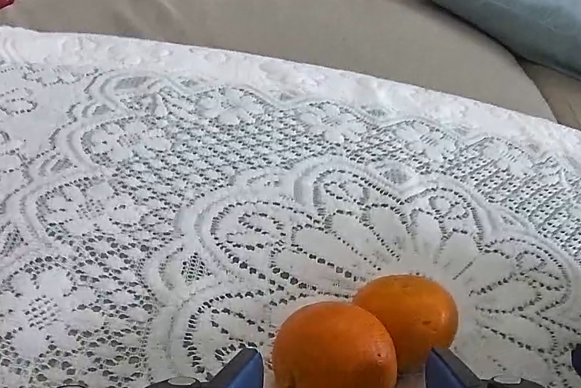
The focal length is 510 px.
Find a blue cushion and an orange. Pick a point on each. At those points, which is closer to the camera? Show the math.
Blue cushion: pixel (547, 17), depth ≈ 64.0 cm
Orange: pixel (335, 365), depth ≈ 16.2 cm
Depths: 16.2 < 64.0
Closer to the camera: orange
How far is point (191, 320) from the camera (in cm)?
20.6
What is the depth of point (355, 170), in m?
0.329
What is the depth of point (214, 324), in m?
0.208
